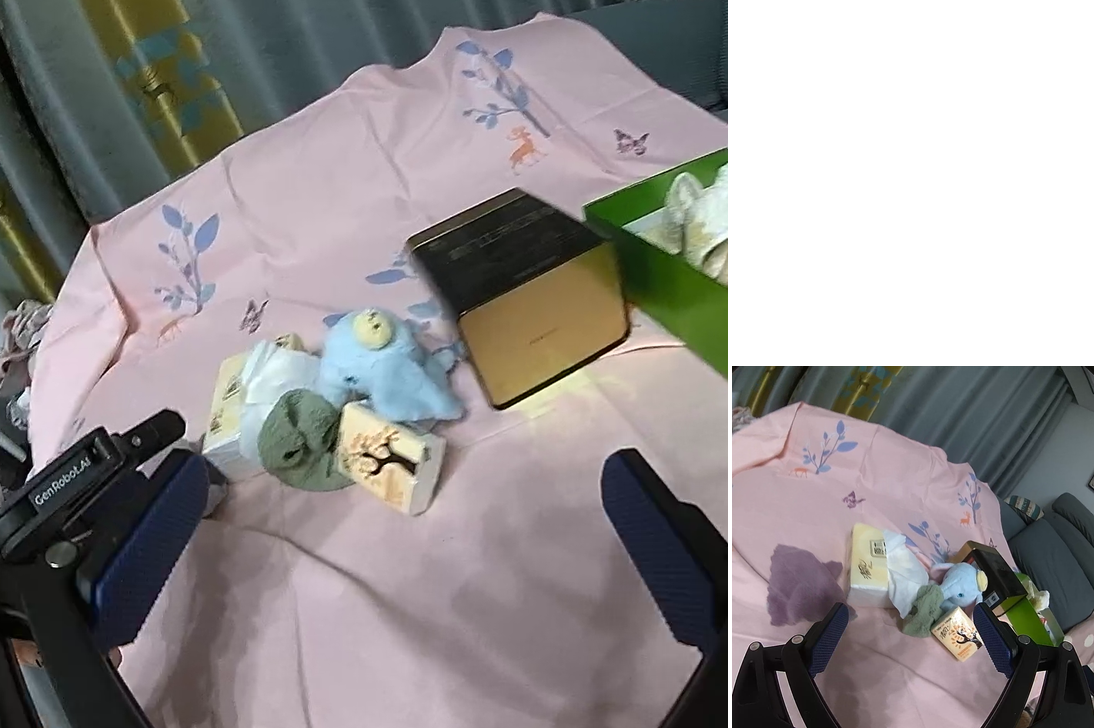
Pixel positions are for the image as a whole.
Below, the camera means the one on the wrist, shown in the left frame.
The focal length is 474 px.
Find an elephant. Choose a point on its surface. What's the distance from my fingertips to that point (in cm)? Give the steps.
Where the fingertips would meet: at (413, 450), depth ≈ 12.9 cm
Elephant: at (384, 370), depth ≈ 30.6 cm
Forward = object depth - fingertip depth = 30.6 - 12.9 = 17.7 cm
Right of the fingertips ≈ -1.7 cm
Down from the fingertips ≈ -0.4 cm
Total distance = sqrt(forward^2 + right^2 + down^2) = sqrt(17.7^2 + (-1.7)^2 + (-0.4)^2) = 17.8 cm
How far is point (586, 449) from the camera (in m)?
0.28
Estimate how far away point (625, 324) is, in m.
0.33
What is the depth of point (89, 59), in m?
0.85
